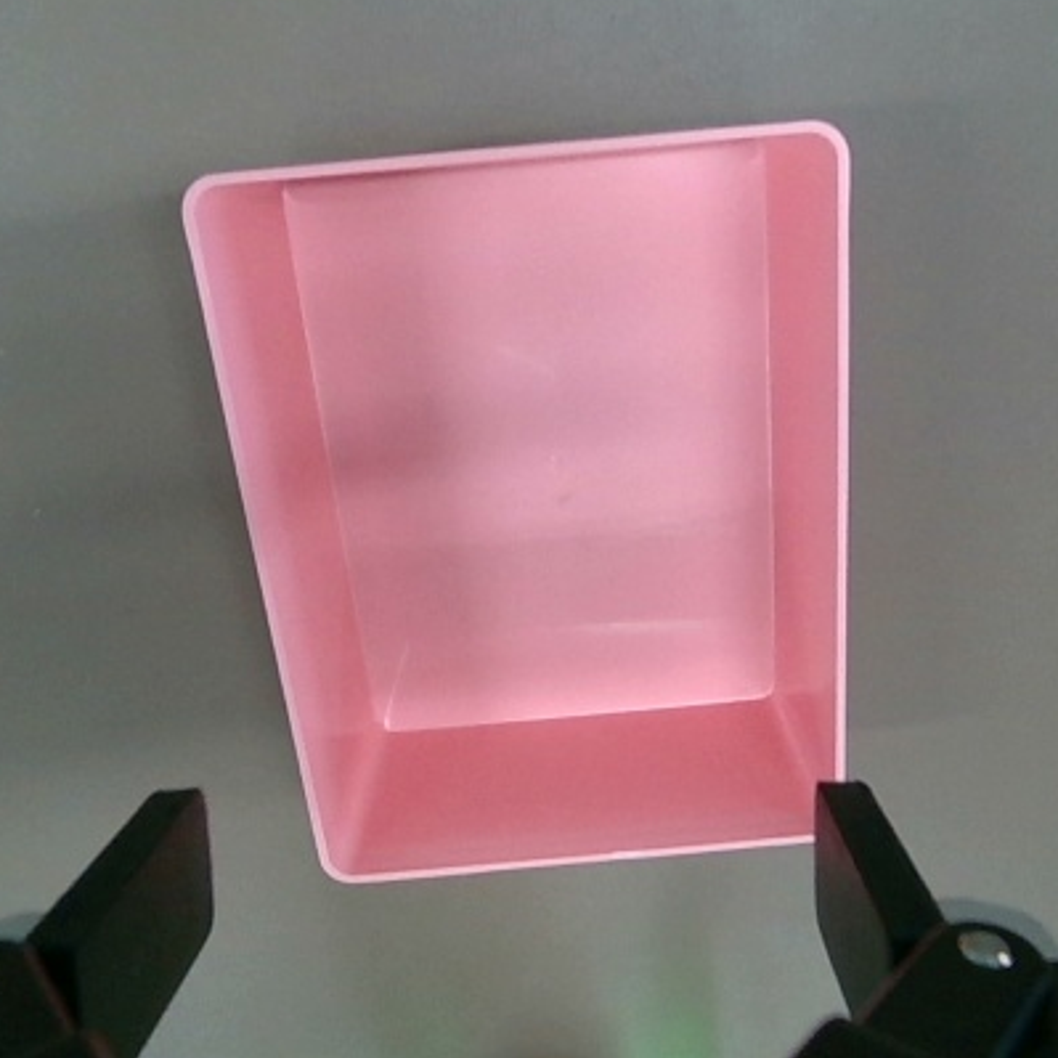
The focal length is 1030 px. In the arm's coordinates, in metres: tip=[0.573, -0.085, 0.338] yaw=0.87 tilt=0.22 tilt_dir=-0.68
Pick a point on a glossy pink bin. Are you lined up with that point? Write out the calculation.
Glossy pink bin: at (531, 377)
Going straight down, the gripper lands at: (545, 321)
Offset right in the picture ~ -0.007 m
Offset up in the picture ~ -0.028 m
Picture right, in the arm's axes = (cos(yaw), sin(yaw)) = (cos(0.87), sin(0.87)) = (0.645, 0.764)
Picture up, in the arm's axes = (-sin(yaw), cos(yaw)) = (-0.764, 0.645)
Move = offset right * picture right + offset up * picture up = -0.007 * (0.645, 0.764) + (-0.028) * (-0.764, 0.645) = (0.017, -0.023) m
Goal = tip + move = (0.573, -0.085) + (0.017, -0.023) = (0.590, -0.108) m
Length of the move = sqrt(0.017**2 + (-0.023)**2) = 0.029 m
Lined up (within 0.02 m)? 0.029 >= 0.02, so no
